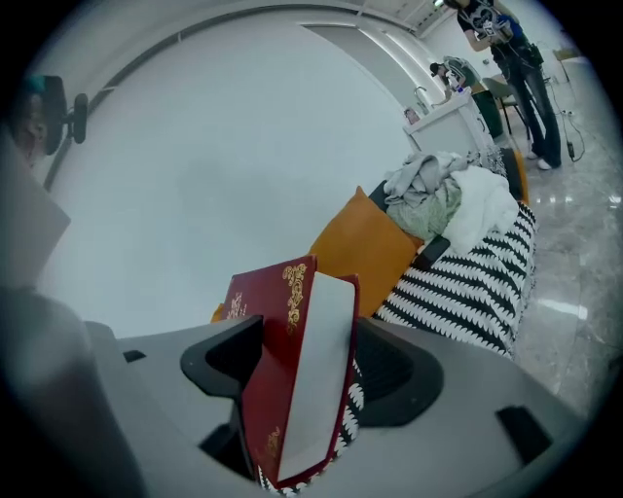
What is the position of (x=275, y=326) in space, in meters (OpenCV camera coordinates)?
(-0.024, 0.051, 0.089)

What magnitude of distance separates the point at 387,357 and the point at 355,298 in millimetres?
43

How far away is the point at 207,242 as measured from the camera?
548mm

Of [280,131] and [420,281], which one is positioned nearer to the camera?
[420,281]

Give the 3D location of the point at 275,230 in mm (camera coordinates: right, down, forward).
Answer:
(-159, -80, 624)

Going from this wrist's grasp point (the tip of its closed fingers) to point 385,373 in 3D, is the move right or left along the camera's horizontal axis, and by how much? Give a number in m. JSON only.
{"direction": "right", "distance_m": 0.042}

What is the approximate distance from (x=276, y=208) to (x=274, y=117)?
19.03 inches

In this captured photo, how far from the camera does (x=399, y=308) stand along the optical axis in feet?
1.173

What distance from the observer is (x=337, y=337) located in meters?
0.081

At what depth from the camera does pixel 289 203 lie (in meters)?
0.632

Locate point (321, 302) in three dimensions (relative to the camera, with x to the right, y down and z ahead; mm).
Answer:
(5, 32, 83)

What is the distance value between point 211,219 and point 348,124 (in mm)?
868

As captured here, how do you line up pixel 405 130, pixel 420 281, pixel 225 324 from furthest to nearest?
pixel 405 130
pixel 420 281
pixel 225 324

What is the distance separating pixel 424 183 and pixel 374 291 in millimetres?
406

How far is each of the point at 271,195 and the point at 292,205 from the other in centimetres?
10.3

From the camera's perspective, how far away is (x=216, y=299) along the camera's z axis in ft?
1.868

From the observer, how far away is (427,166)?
394mm

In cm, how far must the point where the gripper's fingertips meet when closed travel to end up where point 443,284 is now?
39.0

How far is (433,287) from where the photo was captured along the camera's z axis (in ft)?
1.038

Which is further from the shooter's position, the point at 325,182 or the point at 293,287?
the point at 325,182

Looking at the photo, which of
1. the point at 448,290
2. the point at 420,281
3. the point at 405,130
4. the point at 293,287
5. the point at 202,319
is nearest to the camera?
the point at 293,287

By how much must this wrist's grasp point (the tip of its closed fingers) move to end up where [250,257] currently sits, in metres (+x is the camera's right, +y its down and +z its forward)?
(-0.259, -0.016, 0.496)

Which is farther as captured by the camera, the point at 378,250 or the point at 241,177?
the point at 241,177

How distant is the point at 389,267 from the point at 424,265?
4.96 inches

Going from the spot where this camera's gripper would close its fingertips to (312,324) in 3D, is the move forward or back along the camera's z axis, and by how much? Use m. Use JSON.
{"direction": "back", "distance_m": 0.030}

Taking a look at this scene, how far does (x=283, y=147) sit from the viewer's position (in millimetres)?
606

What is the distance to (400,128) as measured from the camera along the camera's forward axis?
0.784 meters
